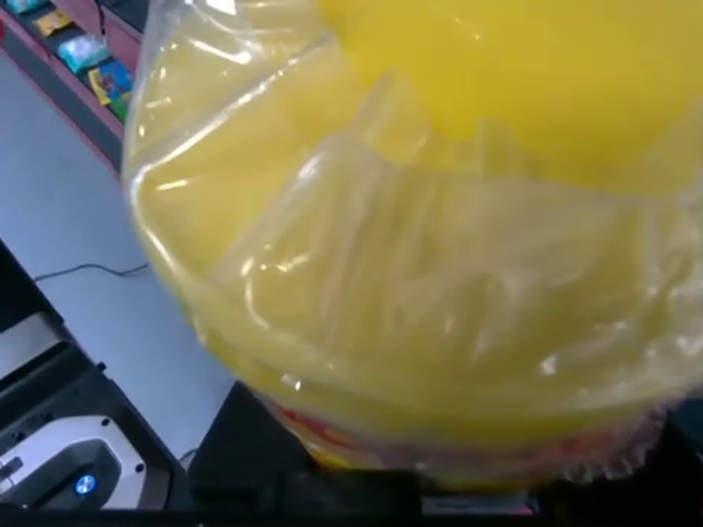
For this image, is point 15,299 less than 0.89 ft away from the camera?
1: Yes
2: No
2

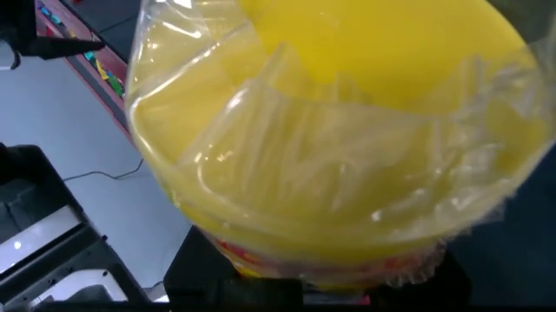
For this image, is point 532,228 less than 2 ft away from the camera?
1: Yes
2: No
1

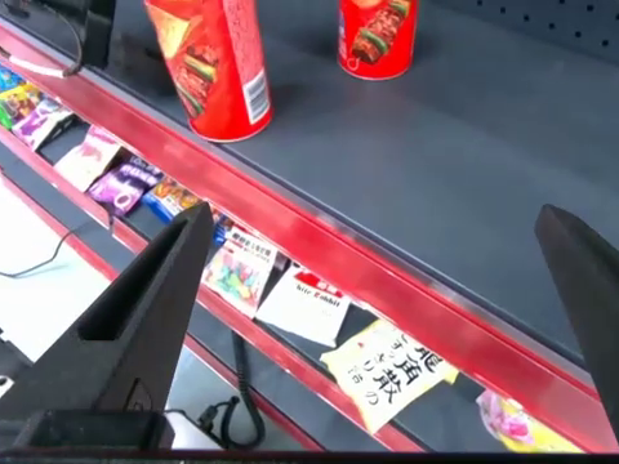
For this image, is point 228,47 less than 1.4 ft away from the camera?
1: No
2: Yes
2

